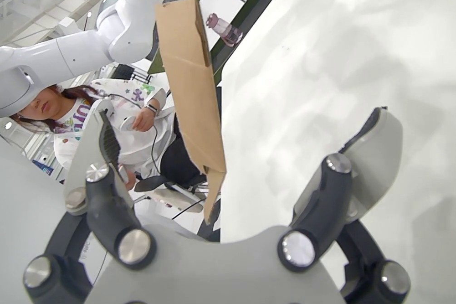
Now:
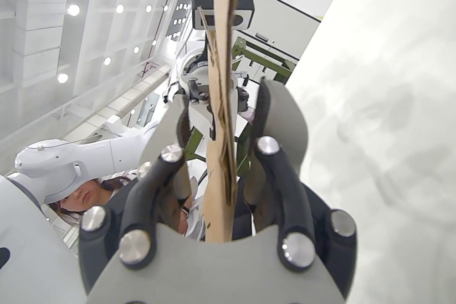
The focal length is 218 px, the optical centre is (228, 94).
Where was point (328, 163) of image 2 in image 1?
[312, 95]
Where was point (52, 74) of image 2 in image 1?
out of view
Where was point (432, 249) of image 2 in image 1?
[410, 193]
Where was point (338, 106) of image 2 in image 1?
[334, 36]
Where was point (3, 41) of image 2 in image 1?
out of view
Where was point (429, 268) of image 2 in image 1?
[404, 208]
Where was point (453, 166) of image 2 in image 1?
[455, 121]
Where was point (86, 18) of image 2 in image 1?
out of view
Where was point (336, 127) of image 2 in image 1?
[328, 58]
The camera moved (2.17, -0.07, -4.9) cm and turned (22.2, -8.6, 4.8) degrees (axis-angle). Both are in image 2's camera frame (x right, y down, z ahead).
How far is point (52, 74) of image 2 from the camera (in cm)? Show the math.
In image 1: out of view, so can't triangulate
Depth ≈ 466.0 cm
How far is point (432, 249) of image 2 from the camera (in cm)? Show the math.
In image 1: (410, 193)
Lens distortion: too large to triangulate
Depth ≈ 15.5 cm
